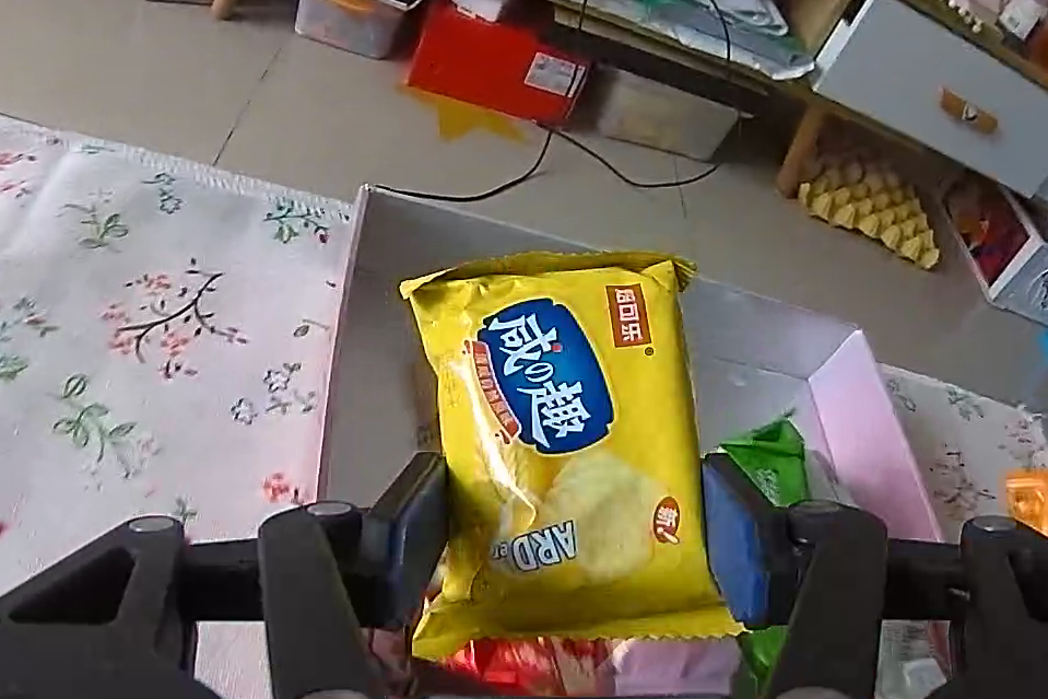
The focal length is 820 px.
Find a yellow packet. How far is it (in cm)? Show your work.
Position in the image: (568, 437)
Opposite edges: (544, 253), (576, 637)
Span in pixels = √((576 - 544)² + (637 - 253)²) = 385 px
True span ≈ 6.9 cm
Depth = focal length · true span / span in pixels = 820 · 6.9 / 385 = 14.7 cm
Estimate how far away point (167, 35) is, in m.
0.911
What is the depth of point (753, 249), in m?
1.080
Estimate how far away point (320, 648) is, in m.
0.069
